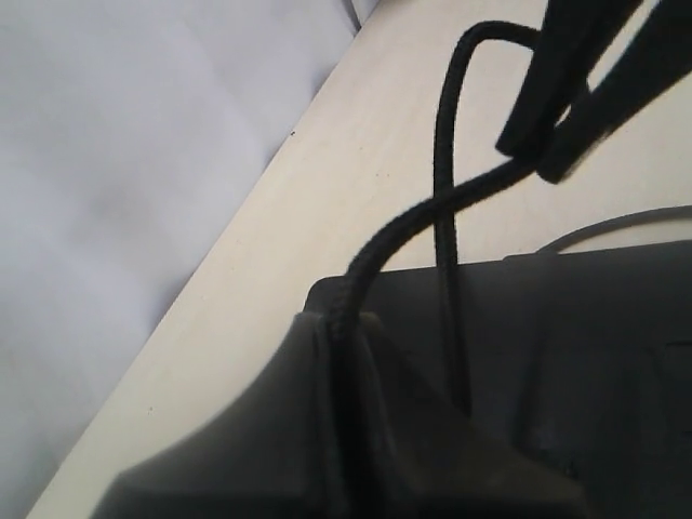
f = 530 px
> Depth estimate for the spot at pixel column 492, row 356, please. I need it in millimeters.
255 millimetres.
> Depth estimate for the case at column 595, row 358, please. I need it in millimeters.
234 millimetres.
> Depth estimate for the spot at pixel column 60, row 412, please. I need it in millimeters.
443 millimetres.
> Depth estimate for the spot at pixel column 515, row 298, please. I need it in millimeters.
273 millimetres.
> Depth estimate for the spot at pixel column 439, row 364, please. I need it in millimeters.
264 millimetres.
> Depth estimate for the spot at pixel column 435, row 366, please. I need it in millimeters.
265 millimetres.
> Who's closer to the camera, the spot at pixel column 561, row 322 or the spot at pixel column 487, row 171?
The closer one is the spot at pixel column 561, row 322.
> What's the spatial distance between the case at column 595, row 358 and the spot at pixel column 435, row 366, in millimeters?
About 72 millimetres.
